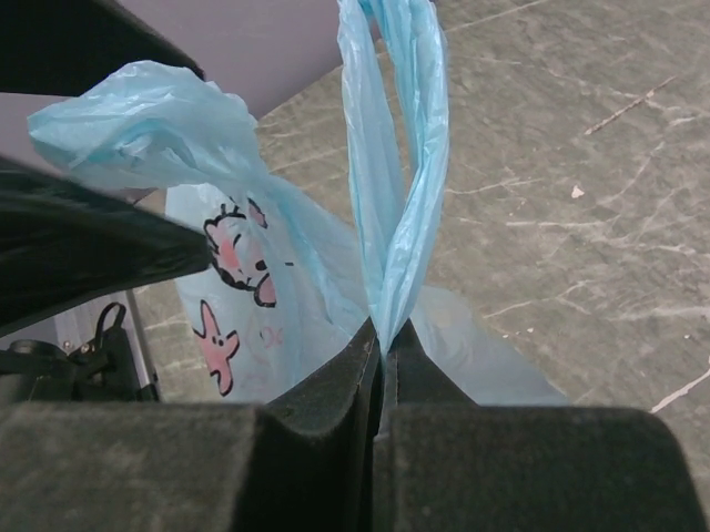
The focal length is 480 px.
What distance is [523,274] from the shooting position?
1.326 feet

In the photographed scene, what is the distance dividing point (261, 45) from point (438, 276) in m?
0.358

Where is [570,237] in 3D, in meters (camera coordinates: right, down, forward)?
(0.188, -0.025, 0.402)

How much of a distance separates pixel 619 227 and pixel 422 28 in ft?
1.129

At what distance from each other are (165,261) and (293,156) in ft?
1.470

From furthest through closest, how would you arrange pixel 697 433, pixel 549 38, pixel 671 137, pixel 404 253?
pixel 549 38 → pixel 671 137 → pixel 697 433 → pixel 404 253

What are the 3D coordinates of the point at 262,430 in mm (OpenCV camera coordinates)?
(-7, 12, 35)

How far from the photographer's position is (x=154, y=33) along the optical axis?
165 mm

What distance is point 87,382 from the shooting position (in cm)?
50.6

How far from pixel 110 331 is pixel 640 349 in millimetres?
511

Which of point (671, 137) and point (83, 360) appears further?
point (83, 360)

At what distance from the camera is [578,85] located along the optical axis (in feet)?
1.514

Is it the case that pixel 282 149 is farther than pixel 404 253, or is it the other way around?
pixel 282 149

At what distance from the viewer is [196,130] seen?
0.151 m

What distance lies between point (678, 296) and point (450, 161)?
24.7 centimetres

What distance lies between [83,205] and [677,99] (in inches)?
19.41

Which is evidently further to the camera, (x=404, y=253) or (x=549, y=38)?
(x=549, y=38)

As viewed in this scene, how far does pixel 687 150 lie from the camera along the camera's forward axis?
1.293ft

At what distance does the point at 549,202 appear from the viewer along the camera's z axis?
422 mm

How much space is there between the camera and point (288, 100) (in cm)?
60.4

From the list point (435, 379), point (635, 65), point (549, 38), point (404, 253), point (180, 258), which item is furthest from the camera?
point (549, 38)

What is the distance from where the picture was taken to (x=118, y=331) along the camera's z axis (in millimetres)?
533

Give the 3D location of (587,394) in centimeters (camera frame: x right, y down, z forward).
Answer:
(17.7, 9.8, 34.8)
